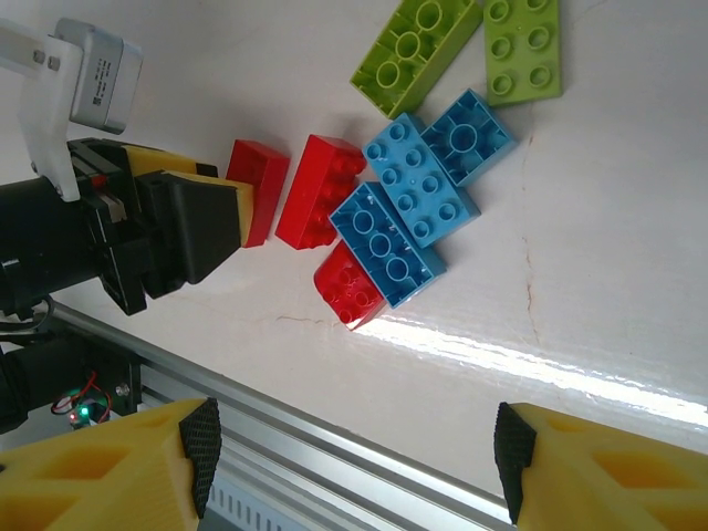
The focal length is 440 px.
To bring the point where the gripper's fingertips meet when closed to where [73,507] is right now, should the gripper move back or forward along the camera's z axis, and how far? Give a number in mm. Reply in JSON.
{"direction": "back", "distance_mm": 39}

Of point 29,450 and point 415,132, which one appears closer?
point 29,450

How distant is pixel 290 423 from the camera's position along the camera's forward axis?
324 mm

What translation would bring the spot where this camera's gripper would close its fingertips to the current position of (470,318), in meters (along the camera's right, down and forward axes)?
(0.063, -0.005, 0.142)

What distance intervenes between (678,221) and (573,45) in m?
0.089

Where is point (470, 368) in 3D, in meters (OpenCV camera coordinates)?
(0.066, 0.057, 0.240)

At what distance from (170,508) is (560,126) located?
20.7 centimetres

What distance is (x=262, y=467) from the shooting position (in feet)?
1.139

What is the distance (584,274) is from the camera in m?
0.203

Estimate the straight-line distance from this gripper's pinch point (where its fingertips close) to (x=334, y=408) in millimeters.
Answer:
213

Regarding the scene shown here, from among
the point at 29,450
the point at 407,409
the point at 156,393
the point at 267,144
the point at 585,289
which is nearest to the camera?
the point at 29,450

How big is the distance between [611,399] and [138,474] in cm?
21.3

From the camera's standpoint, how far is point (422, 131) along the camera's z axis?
0.221 m

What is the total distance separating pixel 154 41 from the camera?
0.338 m

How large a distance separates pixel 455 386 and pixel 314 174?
0.143m

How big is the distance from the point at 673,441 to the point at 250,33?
0.328 metres

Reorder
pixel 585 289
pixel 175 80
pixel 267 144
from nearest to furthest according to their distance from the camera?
pixel 585 289 → pixel 267 144 → pixel 175 80

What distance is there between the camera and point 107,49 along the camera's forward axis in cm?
18.8

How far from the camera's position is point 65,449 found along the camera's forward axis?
0.224ft

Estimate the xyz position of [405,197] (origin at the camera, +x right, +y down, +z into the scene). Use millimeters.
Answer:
(27, -34, 220)

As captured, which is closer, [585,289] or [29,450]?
[29,450]

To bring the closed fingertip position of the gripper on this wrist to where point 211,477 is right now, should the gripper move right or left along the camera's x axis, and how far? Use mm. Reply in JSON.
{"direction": "left", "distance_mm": 31}

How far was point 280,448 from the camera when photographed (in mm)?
333

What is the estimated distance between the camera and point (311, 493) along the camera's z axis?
32.3 cm

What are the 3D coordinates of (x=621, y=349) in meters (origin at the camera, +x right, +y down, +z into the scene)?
(0.125, 0.039, 0.200)

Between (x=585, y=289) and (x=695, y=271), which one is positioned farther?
(x=585, y=289)

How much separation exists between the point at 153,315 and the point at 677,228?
38.8cm
